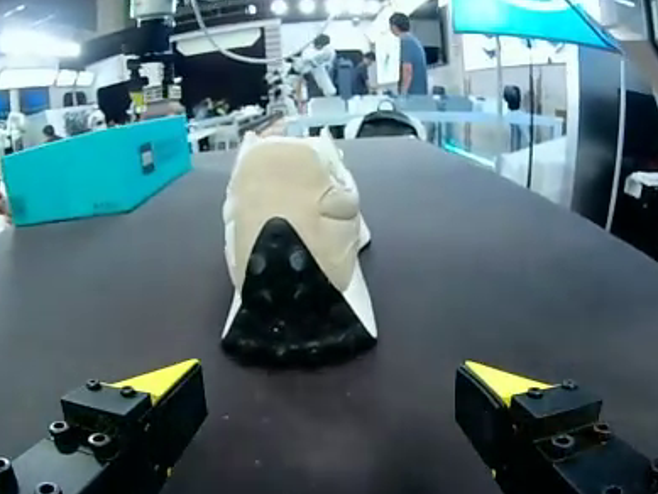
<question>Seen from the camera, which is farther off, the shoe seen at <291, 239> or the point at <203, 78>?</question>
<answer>Looks like the point at <203, 78>.</answer>
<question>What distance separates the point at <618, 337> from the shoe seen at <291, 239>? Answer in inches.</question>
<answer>They're about 8.8 in apart.</answer>
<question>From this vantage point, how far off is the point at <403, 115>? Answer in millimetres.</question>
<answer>Looks like 1721 mm.</answer>
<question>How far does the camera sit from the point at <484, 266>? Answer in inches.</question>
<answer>It's 11.4 in away.</answer>
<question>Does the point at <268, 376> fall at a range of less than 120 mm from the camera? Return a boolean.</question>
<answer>False</answer>
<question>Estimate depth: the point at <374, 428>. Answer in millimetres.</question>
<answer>152 mm from the camera.</answer>
